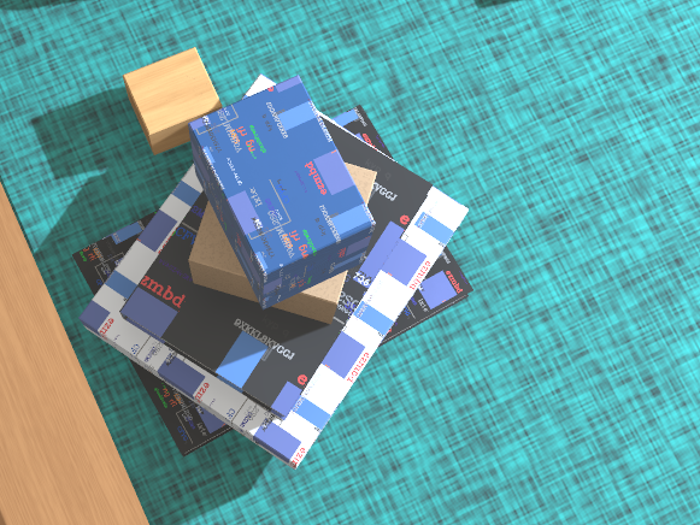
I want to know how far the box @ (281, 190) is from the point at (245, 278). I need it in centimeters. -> About 9.1 centimetres.
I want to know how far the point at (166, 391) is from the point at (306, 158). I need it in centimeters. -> About 23.2 centimetres.
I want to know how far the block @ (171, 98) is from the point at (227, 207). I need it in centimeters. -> About 21.0 centimetres.
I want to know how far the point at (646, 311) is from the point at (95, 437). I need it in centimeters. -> About 79.6 centimetres.
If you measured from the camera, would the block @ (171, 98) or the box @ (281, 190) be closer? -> The box, by the look of it.
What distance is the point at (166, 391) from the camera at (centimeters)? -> About 74.8 centimetres.
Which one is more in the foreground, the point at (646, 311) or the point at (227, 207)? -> Should be the point at (227, 207).
